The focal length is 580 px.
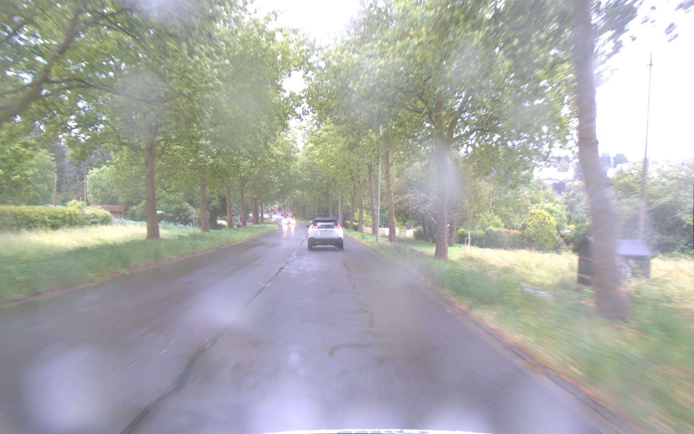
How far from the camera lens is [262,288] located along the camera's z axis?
518 inches

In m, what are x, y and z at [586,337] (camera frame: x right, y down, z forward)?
(2.93, 1.48, 7.29)

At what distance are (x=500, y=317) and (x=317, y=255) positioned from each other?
1902 centimetres

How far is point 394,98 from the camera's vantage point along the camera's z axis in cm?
2420

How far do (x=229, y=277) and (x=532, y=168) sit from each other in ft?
54.7

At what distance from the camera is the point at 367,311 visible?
10117mm

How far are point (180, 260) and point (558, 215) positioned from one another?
180 ft

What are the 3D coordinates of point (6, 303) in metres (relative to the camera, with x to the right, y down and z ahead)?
(-5.69, 1.41, 9.59)

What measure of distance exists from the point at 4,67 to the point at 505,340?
14.7m

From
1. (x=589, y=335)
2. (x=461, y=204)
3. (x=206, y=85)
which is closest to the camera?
(x=589, y=335)

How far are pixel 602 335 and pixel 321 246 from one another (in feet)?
68.1

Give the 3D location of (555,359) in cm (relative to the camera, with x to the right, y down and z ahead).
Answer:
(220, 151, 635)

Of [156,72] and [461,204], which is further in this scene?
[461,204]

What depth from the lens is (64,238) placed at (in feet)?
142

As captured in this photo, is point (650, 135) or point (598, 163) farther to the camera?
point (650, 135)

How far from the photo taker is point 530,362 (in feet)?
21.6

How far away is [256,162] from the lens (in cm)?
4923

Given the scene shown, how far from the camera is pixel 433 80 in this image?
19.0m

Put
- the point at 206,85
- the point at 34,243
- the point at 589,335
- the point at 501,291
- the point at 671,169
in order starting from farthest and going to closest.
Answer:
the point at 671,169
the point at 34,243
the point at 206,85
the point at 501,291
the point at 589,335

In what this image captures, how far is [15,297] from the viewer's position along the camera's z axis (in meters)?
10.1

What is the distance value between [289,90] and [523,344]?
70.7 feet

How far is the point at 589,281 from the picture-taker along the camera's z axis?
24613 mm
